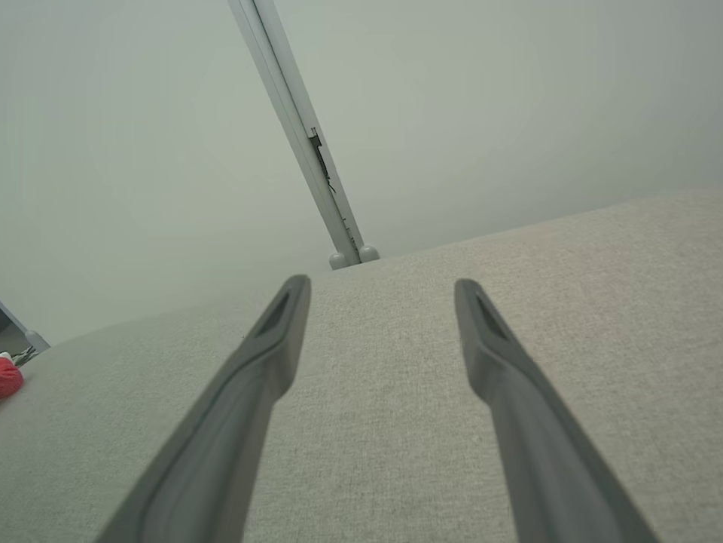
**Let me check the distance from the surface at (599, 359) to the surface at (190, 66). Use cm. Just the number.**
72.5

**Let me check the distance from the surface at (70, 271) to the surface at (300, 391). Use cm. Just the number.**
92.2

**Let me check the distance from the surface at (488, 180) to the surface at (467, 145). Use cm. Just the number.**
7.7

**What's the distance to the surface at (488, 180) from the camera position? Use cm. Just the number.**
66.0

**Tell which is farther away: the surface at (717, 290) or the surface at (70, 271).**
surface at (70, 271)

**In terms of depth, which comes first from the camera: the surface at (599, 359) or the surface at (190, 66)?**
surface at (599, 359)

